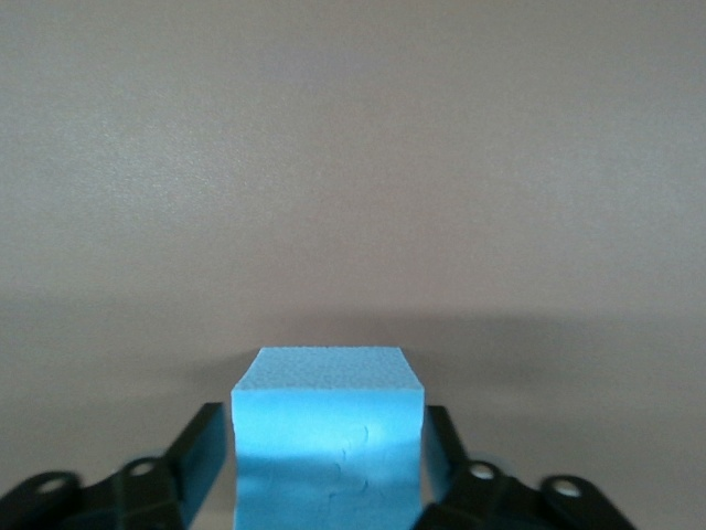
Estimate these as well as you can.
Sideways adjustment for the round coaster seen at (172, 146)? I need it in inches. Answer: not visible
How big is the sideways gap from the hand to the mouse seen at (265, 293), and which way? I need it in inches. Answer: not in view
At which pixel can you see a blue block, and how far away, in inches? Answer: (328, 436), 4.9 inches
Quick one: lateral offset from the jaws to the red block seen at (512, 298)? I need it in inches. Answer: no red block visible
